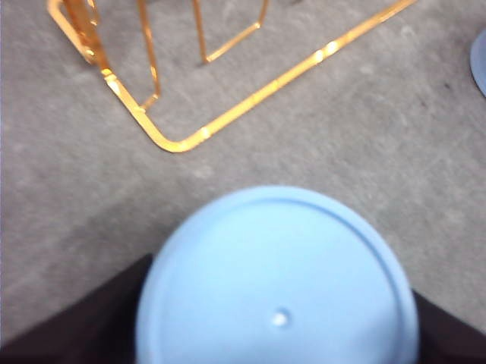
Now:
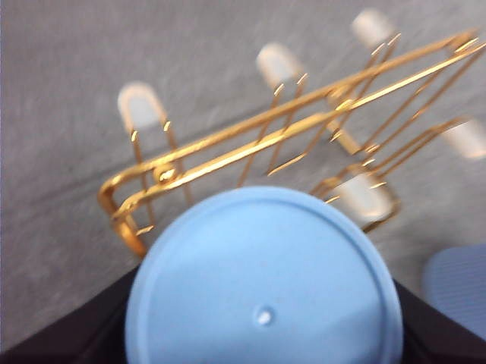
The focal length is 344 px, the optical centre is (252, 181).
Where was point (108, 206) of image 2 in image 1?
moved
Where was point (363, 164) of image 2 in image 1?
out of view
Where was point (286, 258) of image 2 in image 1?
moved
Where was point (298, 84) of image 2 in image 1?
out of view
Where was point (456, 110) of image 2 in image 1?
out of view
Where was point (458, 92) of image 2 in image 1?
out of view
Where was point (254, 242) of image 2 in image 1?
moved
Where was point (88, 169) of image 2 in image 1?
out of view
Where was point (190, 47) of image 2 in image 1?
out of view
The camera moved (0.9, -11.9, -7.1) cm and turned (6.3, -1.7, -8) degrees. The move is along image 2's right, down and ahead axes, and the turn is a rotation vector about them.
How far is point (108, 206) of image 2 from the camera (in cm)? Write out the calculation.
Match in image 1: it moved, so can't triangulate
Depth by eye ≈ 15.1 cm
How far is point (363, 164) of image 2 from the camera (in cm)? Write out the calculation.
Match in image 1: out of view, so can't triangulate
Depth by eye ≈ 34.7 cm
